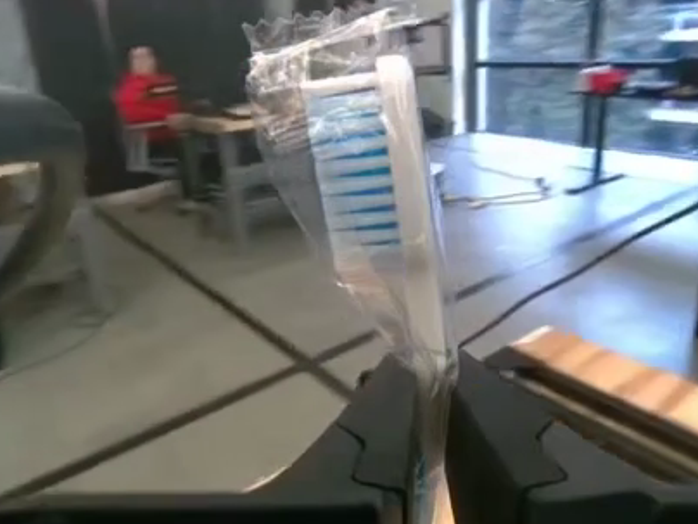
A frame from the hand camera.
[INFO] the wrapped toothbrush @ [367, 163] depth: 0.07 m
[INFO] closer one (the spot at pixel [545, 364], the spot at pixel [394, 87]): The spot at pixel [394, 87]
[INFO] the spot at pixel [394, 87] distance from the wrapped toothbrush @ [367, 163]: 0.01 m
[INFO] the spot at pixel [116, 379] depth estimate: 2.35 m
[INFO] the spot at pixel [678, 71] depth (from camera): 3.65 m
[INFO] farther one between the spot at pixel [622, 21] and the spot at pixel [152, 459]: The spot at pixel [622, 21]
